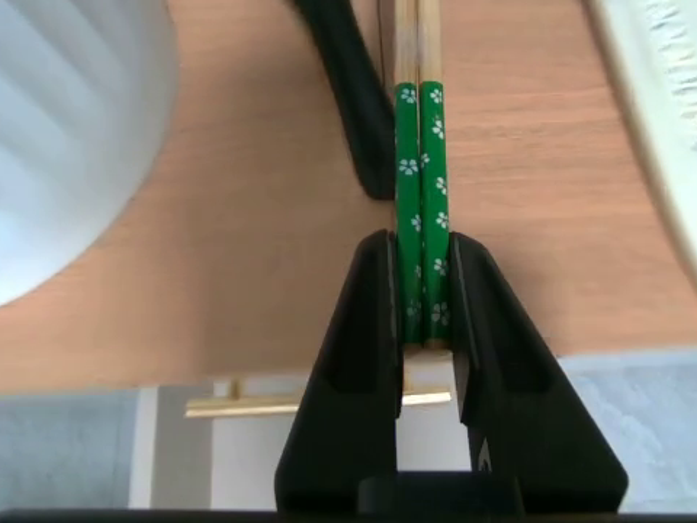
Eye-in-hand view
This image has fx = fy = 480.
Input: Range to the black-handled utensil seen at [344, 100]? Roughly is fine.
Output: 19 centimeters.
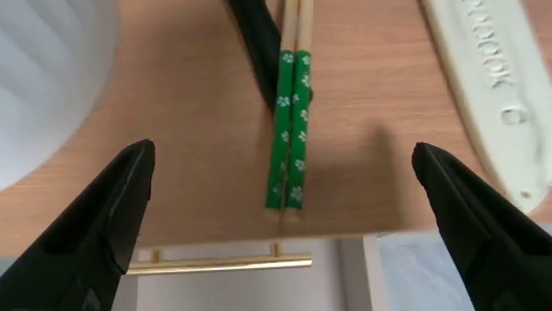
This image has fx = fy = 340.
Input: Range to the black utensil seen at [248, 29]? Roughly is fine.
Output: 19 centimeters.
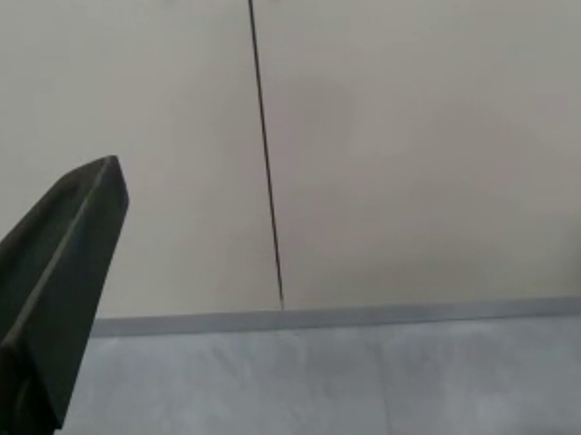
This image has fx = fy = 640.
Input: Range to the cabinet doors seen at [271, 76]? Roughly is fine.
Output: 53 centimeters.
